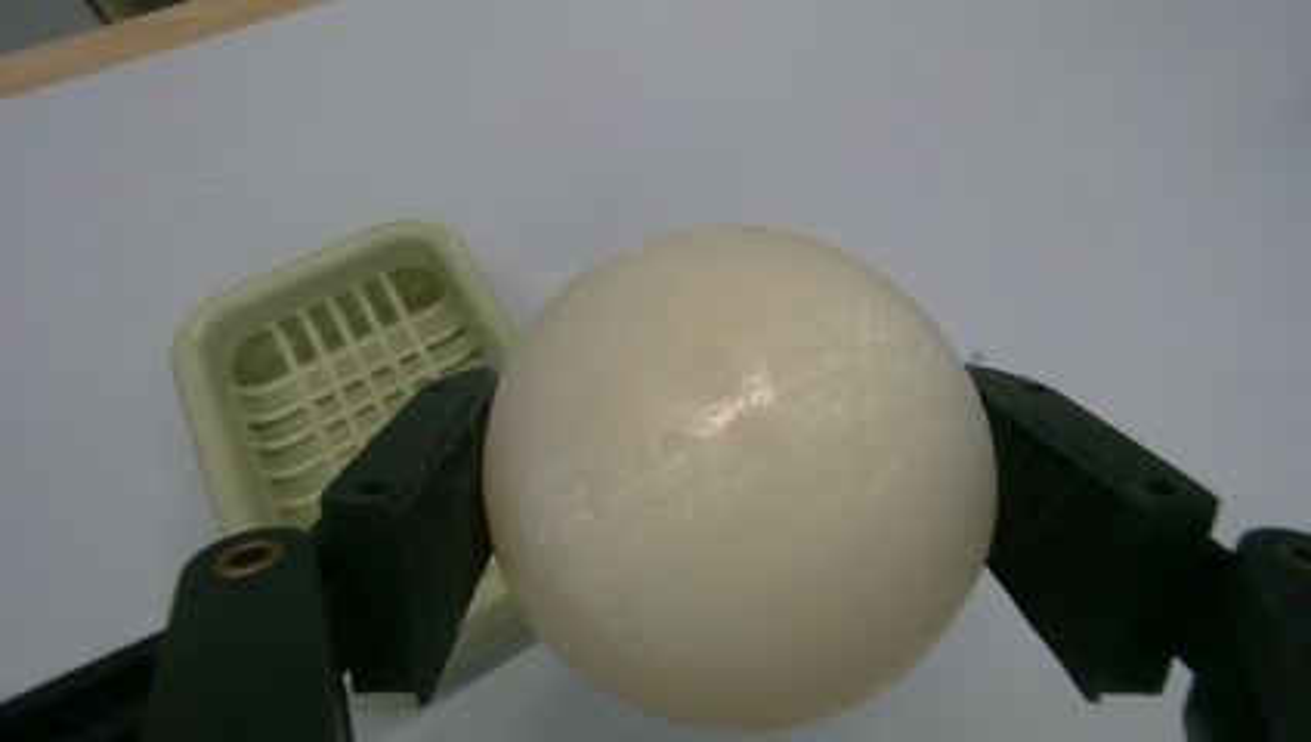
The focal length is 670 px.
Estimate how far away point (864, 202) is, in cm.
25.5
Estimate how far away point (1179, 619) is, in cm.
6.8
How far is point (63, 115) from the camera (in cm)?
27.1
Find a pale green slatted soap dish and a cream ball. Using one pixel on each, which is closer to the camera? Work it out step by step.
Pale green slatted soap dish: pixel (326, 363), depth ~ 19.9 cm
Cream ball: pixel (740, 474), depth ~ 7.2 cm
Depths: 7.2 < 19.9
Answer: cream ball
